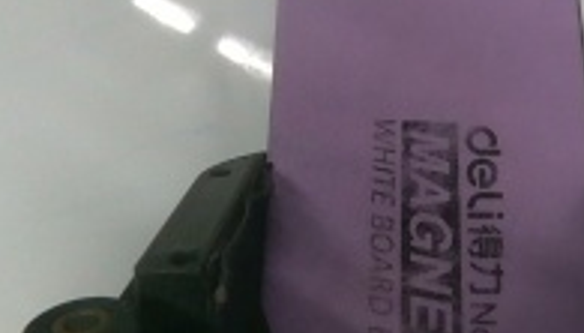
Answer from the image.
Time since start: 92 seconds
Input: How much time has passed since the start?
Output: 92 seconds
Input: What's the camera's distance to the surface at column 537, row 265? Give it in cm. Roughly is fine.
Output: 8
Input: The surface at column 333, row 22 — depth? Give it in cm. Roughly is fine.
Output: 9
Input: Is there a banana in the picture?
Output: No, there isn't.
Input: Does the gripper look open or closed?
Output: It's hard to tell, because only one dark gripper part is clearly in view.
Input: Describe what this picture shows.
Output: A purple whiteboard eraser with dark printed lettering is next to a dark gripper part, over a pale, shiny surface with bright reflections.
